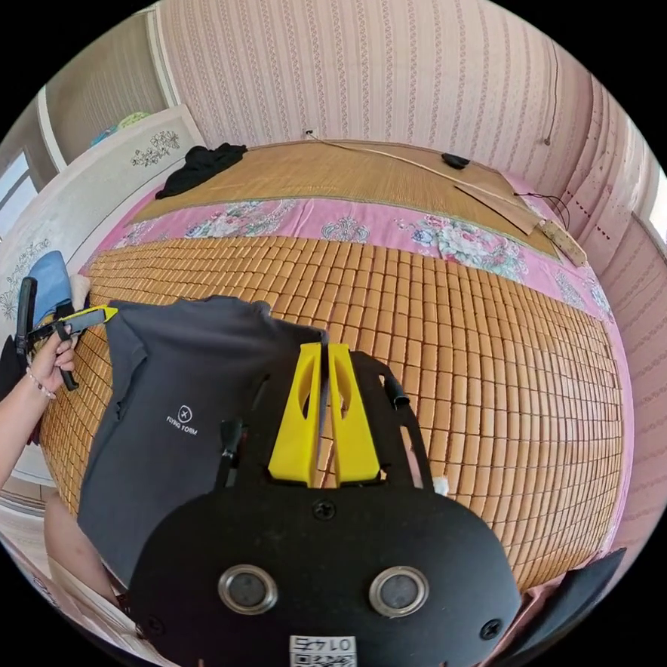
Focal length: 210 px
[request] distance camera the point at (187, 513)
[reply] Roughly 35 millimeters.
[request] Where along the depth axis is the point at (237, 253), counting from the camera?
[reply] I'd estimate 371 millimeters.
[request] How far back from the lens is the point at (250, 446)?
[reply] Maybe 61 millimeters.
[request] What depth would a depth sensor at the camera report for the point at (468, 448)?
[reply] About 188 millimeters from the camera.
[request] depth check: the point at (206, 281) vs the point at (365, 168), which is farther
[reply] Farther: the point at (365, 168)
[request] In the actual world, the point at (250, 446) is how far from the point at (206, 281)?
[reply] It's about 369 millimeters.
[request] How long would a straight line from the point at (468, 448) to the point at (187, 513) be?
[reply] I get 257 millimeters.
